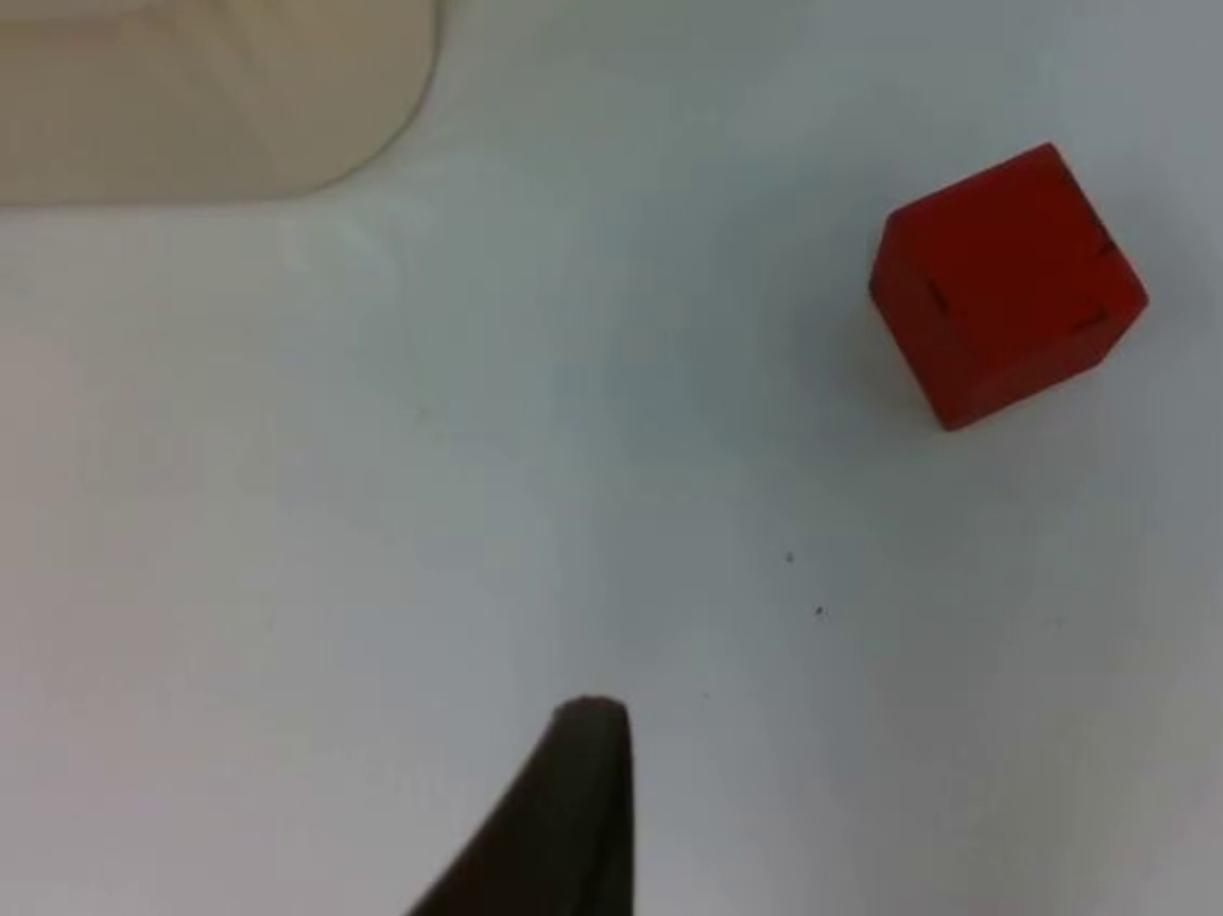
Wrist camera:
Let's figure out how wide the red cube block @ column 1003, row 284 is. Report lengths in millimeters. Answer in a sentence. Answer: I'd say 67 millimeters.
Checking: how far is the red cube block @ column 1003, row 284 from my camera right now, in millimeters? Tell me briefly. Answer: Roughly 334 millimeters.
